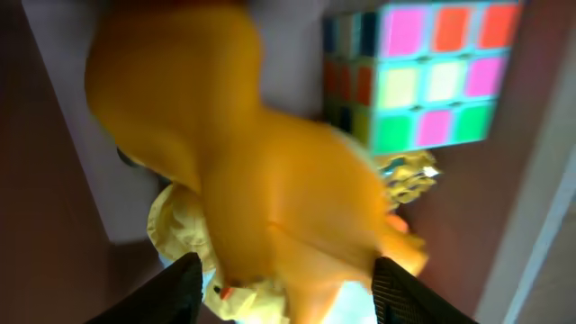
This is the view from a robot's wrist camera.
Compute the x-y correction (end-effector frame, no approach) needed to point the gripper at the cube at (432,72).

right by 54 millimeters; up by 55 millimeters

For the fingers to point straight at the blurred orange toy at (270,180), how much horizontal and vertical travel is needed?

left by 5 millimeters; up by 28 millimeters

Report the distance the cube at (432,72) lies ahead of the fingertips along the gripper's heading.

41 millimeters

